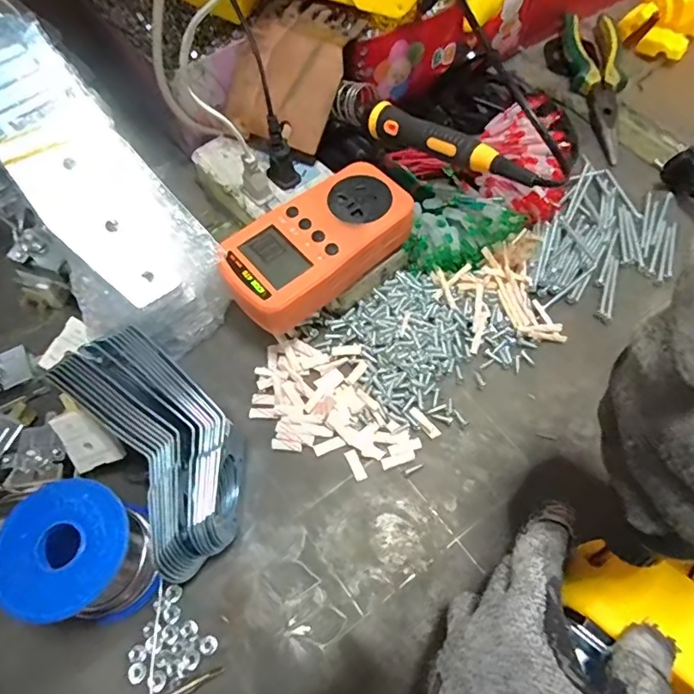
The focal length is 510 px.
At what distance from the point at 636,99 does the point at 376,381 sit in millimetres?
376

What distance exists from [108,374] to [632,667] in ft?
0.929

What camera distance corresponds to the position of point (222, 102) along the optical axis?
0.416 m

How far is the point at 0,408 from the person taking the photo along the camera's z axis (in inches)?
12.85

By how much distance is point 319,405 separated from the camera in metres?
0.332

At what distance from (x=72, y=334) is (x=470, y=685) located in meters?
0.295

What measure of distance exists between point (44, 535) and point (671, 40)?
632 millimetres

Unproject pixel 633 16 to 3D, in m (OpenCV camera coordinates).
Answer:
(0.272, -0.313, 0.485)

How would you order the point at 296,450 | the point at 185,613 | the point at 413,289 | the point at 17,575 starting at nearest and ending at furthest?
the point at 17,575, the point at 185,613, the point at 296,450, the point at 413,289

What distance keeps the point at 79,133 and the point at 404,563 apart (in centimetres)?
30.8

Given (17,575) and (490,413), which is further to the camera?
(490,413)

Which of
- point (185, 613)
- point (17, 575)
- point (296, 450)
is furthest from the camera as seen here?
point (296, 450)

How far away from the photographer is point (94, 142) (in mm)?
294

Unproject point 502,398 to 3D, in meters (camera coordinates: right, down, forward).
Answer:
(0.103, 0.034, 0.339)

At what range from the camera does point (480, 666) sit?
0.197 m

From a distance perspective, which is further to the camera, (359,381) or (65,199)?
(359,381)

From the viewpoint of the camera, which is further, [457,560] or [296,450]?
[296,450]

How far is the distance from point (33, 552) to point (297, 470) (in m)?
0.142

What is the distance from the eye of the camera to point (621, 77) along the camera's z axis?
1.527 ft

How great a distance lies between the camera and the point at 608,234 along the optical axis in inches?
15.39

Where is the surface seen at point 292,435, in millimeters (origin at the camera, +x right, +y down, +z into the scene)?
(-35, 56, 327)

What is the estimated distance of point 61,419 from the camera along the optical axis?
0.973 feet

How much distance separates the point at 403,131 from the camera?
0.355 m
